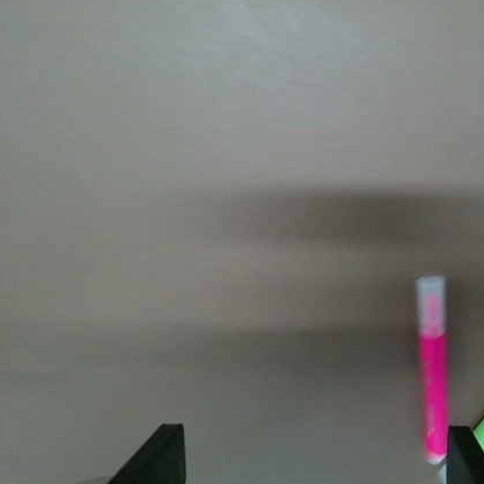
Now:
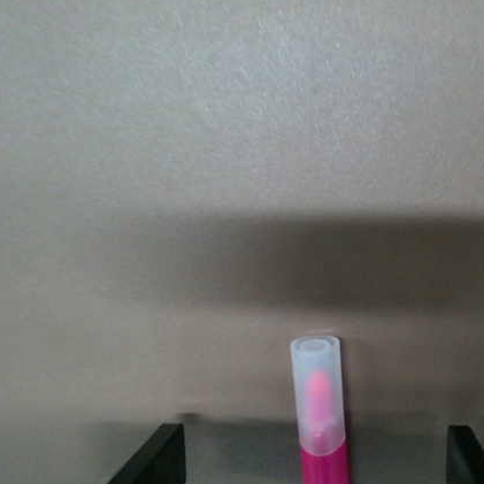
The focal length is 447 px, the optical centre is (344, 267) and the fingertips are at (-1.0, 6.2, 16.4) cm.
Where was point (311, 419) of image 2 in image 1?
[429, 318]
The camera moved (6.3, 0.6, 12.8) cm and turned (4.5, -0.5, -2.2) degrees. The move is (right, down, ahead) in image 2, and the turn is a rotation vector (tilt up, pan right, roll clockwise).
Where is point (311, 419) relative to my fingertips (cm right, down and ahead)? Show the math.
In image 1: (429, 318)
Lens distortion: small
With the camera's turn undone = (429, 318) rotated by (-4.5, 0.5, 2.2) degrees = (431, 357)
Disparity in x = 431 - 311 = 120 px
Pixels from centre = 431 - 344 = 87 px
Depth = (focal length · move right - pixels from centre · move ahead) / disparity = (447 · 6.3 - 87 · 12.8) / 120 = (2816.1 - 1113.6) / 120 = 1702.5 / 120 = 14.2 cm
Right of the camera = (x - centre x) · depth / focal length = (311 - 344) · 14.2 / 447 = -1.0 cm
Down from the camera = (y - centre y) · depth / focal length = (419 - 267) · 14.2 / 447 = 4.8 cm
Offset = (right, down, depth) - fingertips = (-1.0, 4.8, 14.2) - (-1.0, 6.2, 16.4) = (0.0, -1.4, -2.2) cm
Between the fingers? maybe
